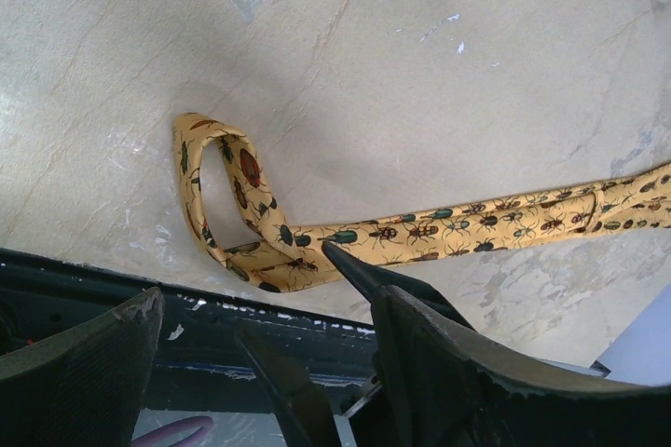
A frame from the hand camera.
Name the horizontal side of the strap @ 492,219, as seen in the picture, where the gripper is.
Left.
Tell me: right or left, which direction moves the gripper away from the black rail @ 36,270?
Right.
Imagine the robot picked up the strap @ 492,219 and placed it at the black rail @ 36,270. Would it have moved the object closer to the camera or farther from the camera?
Closer.
